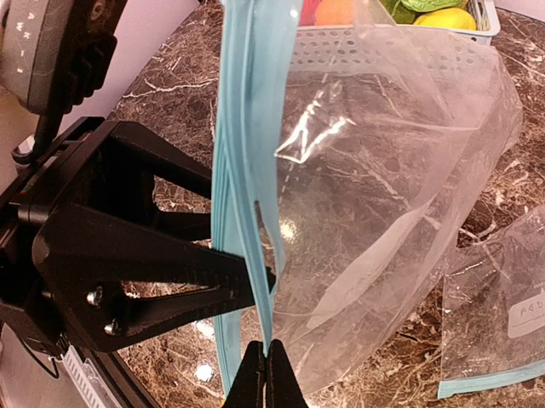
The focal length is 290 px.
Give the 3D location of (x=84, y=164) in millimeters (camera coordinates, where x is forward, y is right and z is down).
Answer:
(93, -66, -15)

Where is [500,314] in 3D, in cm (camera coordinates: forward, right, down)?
(17.7, 19.8, 9.3)

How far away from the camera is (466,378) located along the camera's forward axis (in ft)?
0.560

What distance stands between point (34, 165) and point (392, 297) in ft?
0.856

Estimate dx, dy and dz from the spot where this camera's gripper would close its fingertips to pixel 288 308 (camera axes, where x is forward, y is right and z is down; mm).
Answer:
(161, 21, 43)

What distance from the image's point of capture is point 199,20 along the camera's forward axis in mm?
576

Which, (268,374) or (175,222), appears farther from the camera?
(175,222)

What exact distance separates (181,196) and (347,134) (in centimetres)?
22.2

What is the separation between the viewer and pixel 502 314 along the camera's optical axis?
6.93 inches

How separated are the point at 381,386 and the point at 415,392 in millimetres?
31

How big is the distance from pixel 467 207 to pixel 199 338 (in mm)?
301

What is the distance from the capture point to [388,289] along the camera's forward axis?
230 mm

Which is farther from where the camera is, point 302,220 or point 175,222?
point 302,220

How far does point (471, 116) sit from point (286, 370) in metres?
0.303

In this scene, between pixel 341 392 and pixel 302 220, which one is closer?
pixel 341 392

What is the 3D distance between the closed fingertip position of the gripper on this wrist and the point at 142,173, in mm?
91

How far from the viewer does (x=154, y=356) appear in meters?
0.303

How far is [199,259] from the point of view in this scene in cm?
8.8

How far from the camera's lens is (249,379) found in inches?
2.67

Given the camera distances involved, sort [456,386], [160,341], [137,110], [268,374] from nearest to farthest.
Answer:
1. [268,374]
2. [456,386]
3. [160,341]
4. [137,110]

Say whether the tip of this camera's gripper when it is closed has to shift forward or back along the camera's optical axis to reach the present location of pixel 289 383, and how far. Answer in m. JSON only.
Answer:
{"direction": "back", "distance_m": 0.028}

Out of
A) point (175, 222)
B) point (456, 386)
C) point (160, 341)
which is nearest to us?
point (175, 222)

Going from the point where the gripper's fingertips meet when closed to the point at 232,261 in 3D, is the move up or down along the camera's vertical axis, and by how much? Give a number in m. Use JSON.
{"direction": "up", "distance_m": 0.033}

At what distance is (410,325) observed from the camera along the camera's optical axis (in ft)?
0.696

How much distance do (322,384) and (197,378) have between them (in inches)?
5.38

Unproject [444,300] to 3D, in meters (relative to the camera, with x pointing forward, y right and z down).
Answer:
(0.207, 0.153, 0.082)

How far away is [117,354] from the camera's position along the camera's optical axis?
328 mm
